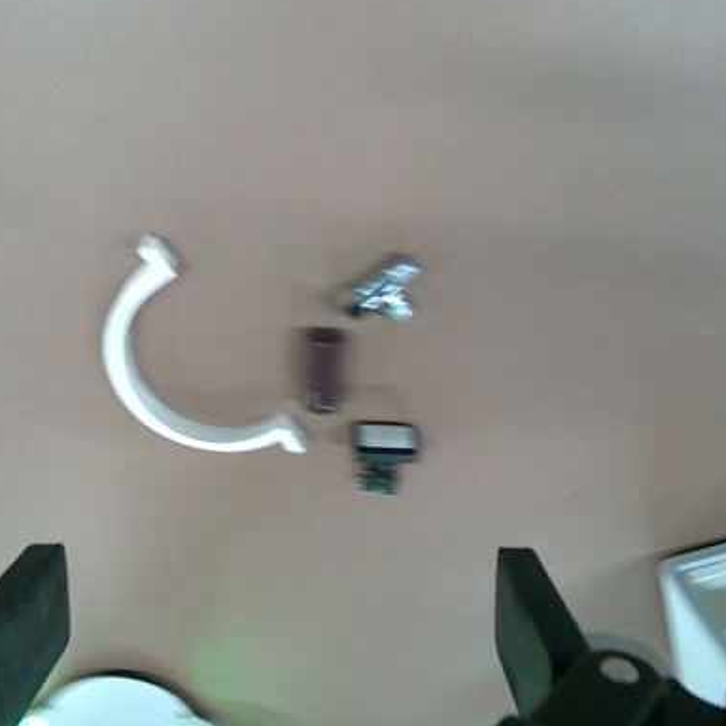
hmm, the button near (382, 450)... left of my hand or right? Right, that's it.
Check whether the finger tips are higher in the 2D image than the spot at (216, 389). No.
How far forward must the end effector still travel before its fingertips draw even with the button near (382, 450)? Around 399 mm to go.
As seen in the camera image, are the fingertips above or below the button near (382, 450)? In the camera image, the fingertips are below the button near (382, 450).
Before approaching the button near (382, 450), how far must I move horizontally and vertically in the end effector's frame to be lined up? Go 53 mm to the right and 80 mm down.
